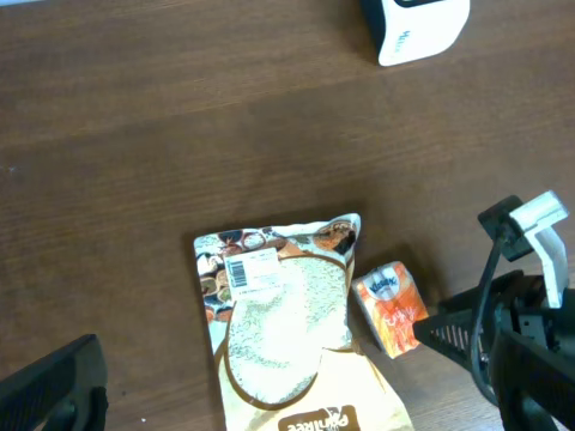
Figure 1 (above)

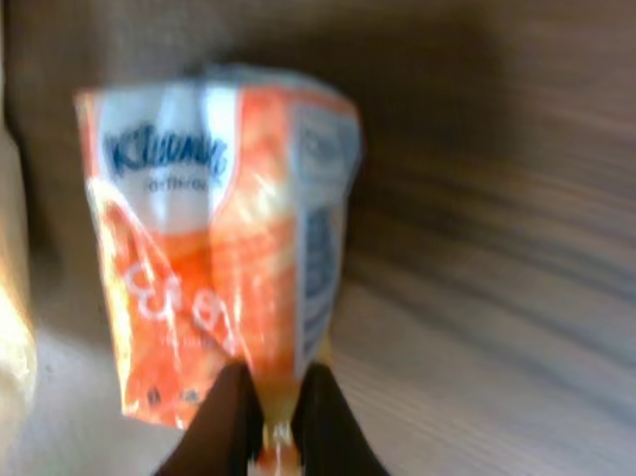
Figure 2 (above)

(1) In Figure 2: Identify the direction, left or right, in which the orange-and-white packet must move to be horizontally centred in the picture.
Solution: right
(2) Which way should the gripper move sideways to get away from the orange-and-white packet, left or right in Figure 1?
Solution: left
